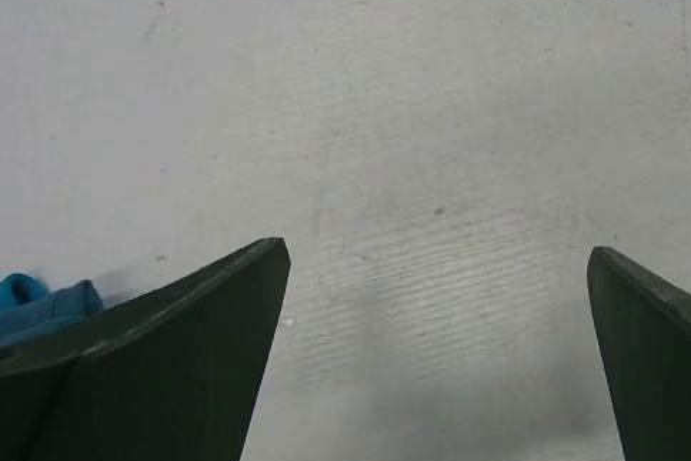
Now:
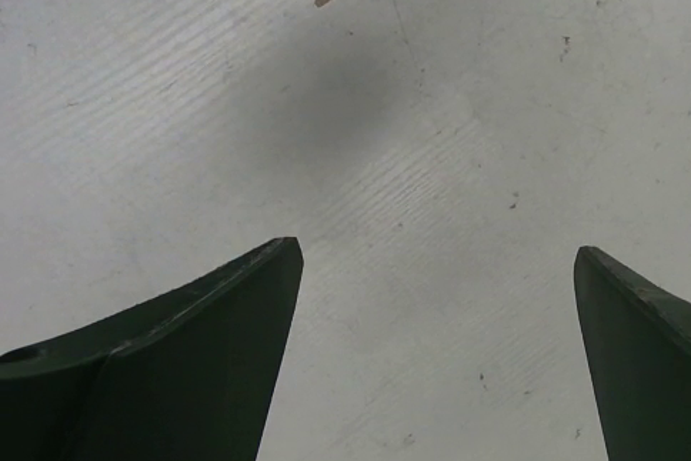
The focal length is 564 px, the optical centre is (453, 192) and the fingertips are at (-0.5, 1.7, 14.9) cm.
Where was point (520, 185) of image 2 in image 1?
out of view
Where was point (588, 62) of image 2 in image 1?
out of view
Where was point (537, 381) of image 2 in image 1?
out of view
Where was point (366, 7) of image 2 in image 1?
[652, 8]
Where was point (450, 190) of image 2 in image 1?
out of view
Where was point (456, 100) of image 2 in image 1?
out of view
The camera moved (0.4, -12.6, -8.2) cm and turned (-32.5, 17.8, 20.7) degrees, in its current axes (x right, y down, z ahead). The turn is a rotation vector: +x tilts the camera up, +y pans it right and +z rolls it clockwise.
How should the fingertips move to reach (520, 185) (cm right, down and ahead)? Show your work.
Match in image 1: out of view, so can't triangulate
Estimated depth ≈ 28.3 cm
Right of the camera = (x - centre x) * depth / focal length = (520 - 453) * 28.3 / 564 = 3.4 cm
Down from the camera = (y - centre y) * depth / focal length = (185 - 192) * 28.3 / 564 = -0.4 cm
From the fingertips = (right, down, depth) - fingertips = (3.4, -0.4, 28.3) - (-0.5, 1.7, 14.9) = (3.9, -2.1, 13.4) cm
Between the fingers? no
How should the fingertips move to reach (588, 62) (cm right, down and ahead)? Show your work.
Match in image 1: out of view, so can't triangulate
Estimated depth ≈ 27.6 cm
Right of the camera = (x - centre x) * depth / focal length = (588 - 453) * 27.6 / 564 = 6.6 cm
Down from the camera = (y - centre y) * depth / focal length = (62 - 192) * 27.6 / 564 = -6.4 cm
From the fingertips = (right, down, depth) - fingertips = (6.6, -6.4, 27.6) - (-0.5, 1.7, 14.9) = (7.1, -8.1, 12.7) cm
Between the fingers? no
